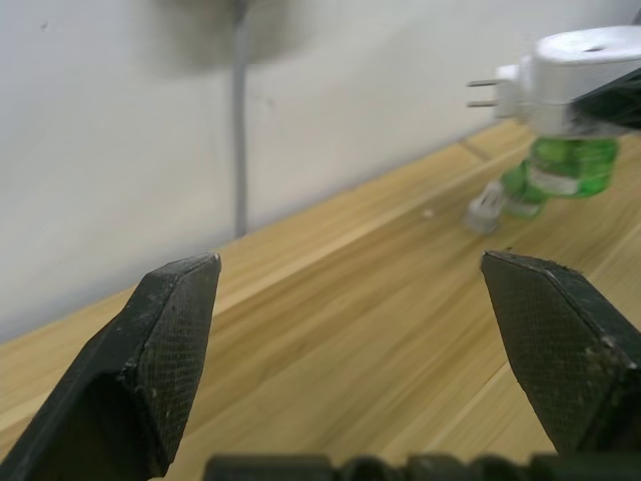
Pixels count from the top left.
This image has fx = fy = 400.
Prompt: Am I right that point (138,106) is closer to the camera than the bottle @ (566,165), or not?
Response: Yes

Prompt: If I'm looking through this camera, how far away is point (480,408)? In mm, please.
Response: That's 205 millimetres.

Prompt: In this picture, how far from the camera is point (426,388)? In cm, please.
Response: Looks like 21.2 centimetres.

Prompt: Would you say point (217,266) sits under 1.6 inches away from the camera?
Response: No

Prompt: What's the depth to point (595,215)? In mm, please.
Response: Its depth is about 330 millimetres.

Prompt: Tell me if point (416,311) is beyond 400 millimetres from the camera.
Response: No

